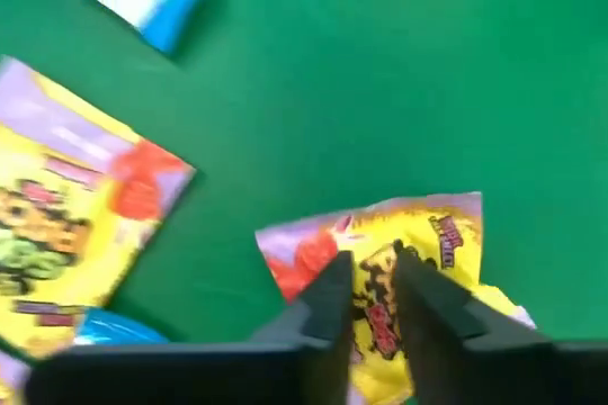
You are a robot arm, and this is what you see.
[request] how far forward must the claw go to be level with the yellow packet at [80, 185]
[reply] 2.3 centimetres
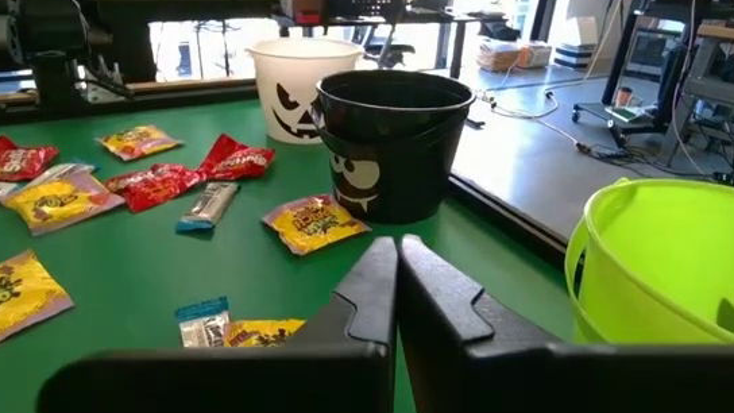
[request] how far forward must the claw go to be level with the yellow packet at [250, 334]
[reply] 12.4 centimetres
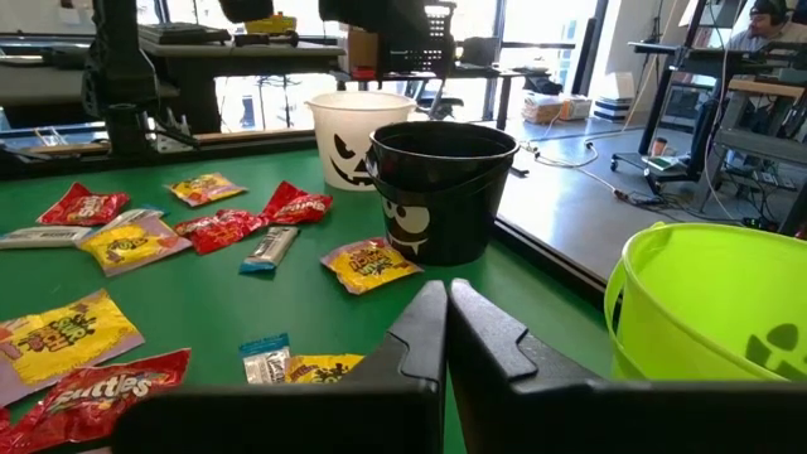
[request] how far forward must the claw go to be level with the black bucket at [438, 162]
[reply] 25.0 centimetres
